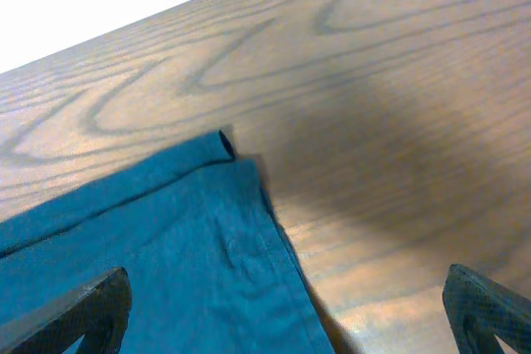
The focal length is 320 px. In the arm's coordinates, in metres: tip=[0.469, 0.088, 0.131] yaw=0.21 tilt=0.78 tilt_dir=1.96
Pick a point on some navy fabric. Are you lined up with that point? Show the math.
Navy fabric: at (172, 220)
Going straight down, the gripper lands at: (319, 289)
Offset right in the image ≈ -0.120 m
Offset up in the image ≈ 0.052 m
Image right, in the arm's axes = (cos(yaw), sin(yaw)) = (cos(0.21), sin(0.21)) = (0.978, 0.208)
Image up, in the arm's axes = (-sin(yaw), cos(yaw)) = (-0.208, 0.978)
Move = offset right * image right + offset up * image up = -0.120 * (0.978, 0.208) + 0.052 * (-0.208, 0.978) = (-0.128, 0.026) m
New position = tip + move = (0.469, 0.088) + (-0.128, 0.026) = (0.341, 0.114) m
Length of the move = sqrt((-0.128)^2 + 0.026^2) = 0.131 m
Lined up (within 0.02 m)? 0.131 >= 0.02, so no
